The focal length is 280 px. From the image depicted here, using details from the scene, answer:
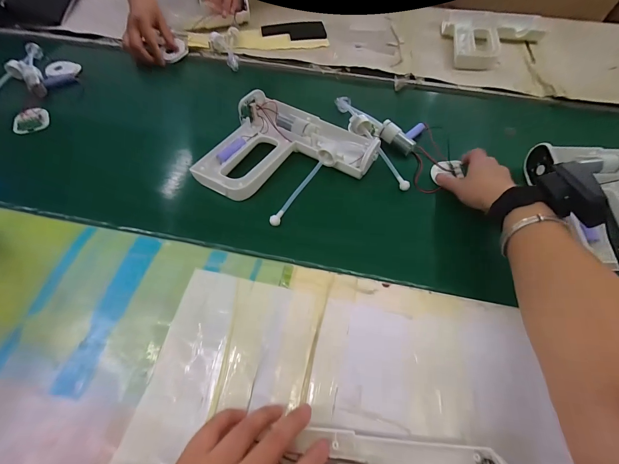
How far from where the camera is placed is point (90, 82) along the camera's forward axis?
0.585m

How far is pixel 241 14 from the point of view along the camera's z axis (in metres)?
0.623

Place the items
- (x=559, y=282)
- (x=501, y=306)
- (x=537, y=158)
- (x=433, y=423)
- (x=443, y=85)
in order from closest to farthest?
(x=559, y=282) → (x=433, y=423) → (x=501, y=306) → (x=537, y=158) → (x=443, y=85)

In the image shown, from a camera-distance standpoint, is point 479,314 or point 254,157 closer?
point 479,314

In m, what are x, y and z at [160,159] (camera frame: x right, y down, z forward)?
(-0.425, -0.206, 0.811)

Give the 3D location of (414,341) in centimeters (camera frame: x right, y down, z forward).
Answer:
(10.6, 11.0, 28.6)

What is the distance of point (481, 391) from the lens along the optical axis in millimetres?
262

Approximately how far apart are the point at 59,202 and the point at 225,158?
41.7 cm

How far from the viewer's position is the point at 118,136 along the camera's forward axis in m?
0.674

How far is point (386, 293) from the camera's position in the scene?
0.311 m

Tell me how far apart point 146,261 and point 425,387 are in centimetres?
31.9

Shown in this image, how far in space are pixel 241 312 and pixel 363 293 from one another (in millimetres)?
131

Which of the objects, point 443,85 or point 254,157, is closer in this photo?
point 254,157

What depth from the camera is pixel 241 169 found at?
41.4 cm

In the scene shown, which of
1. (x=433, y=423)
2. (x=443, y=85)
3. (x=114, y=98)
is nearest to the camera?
(x=433, y=423)

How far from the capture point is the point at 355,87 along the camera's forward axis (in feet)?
1.787

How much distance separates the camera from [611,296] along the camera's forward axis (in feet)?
0.669

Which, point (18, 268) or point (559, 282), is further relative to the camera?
point (18, 268)

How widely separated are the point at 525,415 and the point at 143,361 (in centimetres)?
34.8

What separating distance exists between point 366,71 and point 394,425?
0.552 meters

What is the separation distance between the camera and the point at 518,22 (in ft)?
1.966

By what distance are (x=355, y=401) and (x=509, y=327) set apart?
6.62 inches

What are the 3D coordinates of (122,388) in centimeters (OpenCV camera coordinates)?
(-17.2, 14.3, 26.1)
